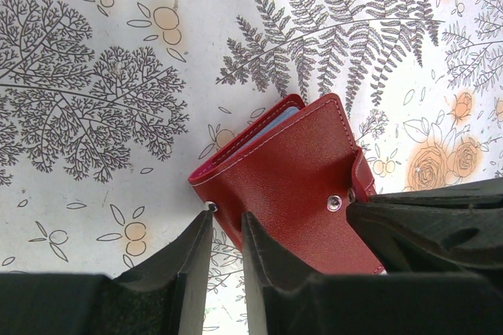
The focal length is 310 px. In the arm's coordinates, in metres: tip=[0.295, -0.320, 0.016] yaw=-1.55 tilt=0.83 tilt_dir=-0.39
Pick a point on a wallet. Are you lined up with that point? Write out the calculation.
Wallet: at (288, 174)
Spot straight below the gripper: (227, 217)
Error right in the image ≈ 0.027 m
Error up in the image ≈ 0.020 m
Image right, in the arm's axes = (cos(yaw), sin(yaw)) = (cos(-1.55), sin(-1.55)) = (0.021, -1.000)
Image up, in the arm's axes = (-sin(yaw), cos(yaw)) = (1.000, 0.021)
Move = error right · image right + error up · image up = 0.027 · (0.021, -1.000) + 0.020 · (1.000, 0.021) = (0.021, -0.027) m
Target = tip + move = (0.295, -0.320) + (0.021, -0.027) = (0.316, -0.347) m
Length of the move = √(0.021² + (-0.027)²) = 0.034 m
Lined up (within 0.02 m)? 0.034 ≥ 0.02, so no
